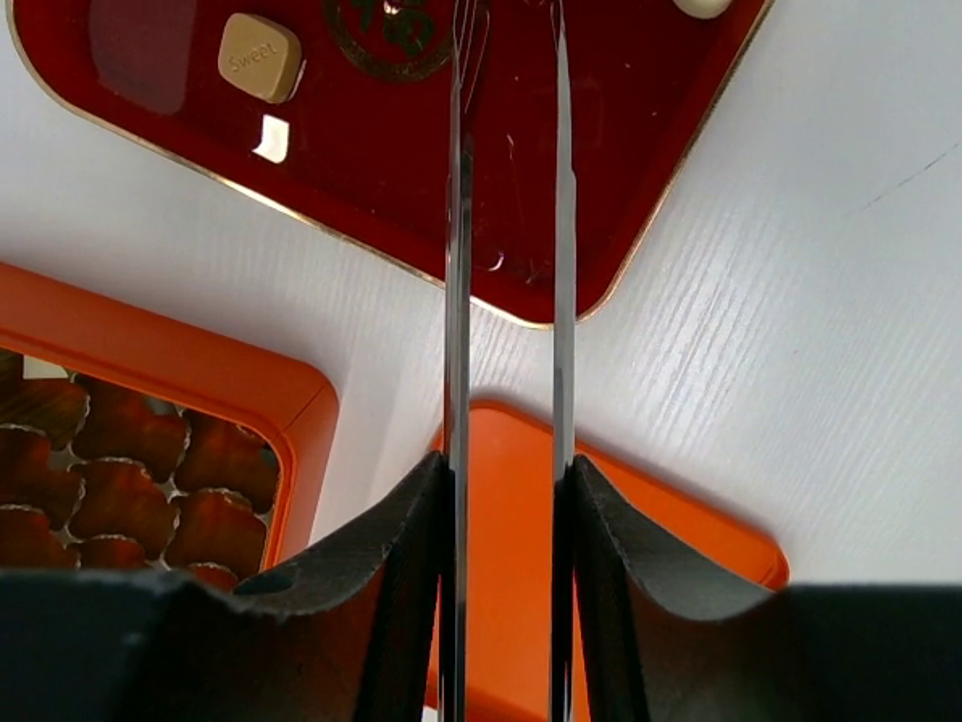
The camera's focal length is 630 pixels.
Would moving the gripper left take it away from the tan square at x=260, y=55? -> no
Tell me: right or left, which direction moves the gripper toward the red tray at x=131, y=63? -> left
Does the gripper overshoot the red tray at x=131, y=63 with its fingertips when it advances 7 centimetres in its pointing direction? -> no
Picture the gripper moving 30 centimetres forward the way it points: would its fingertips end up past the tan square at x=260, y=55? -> yes
